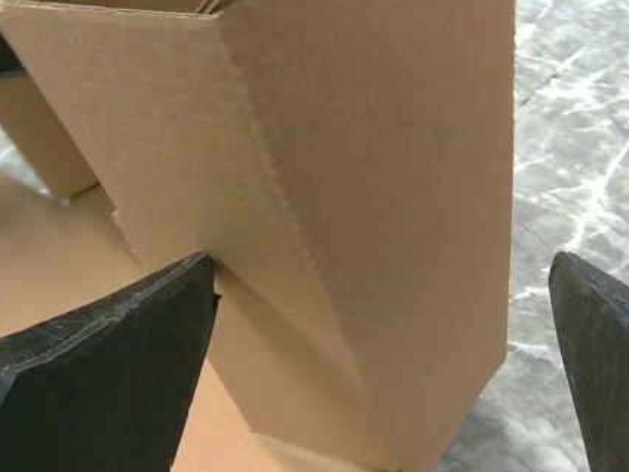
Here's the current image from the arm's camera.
The box at [263, 40] is located 7 cm from the end effector's fingertips.
